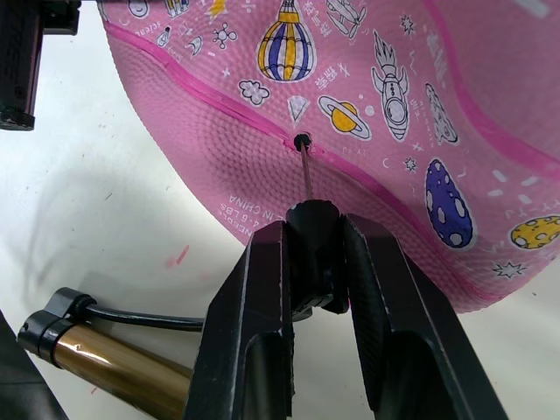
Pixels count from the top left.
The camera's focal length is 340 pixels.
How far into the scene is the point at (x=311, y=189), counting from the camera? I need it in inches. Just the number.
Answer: 4.8
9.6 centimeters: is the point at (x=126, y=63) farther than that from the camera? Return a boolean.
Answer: true
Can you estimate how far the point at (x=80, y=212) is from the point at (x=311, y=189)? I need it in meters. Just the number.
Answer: 0.241
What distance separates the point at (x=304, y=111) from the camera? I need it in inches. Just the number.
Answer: 4.7
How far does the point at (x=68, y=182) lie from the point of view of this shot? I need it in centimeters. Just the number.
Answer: 30.2
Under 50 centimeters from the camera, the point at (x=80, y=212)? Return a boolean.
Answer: true
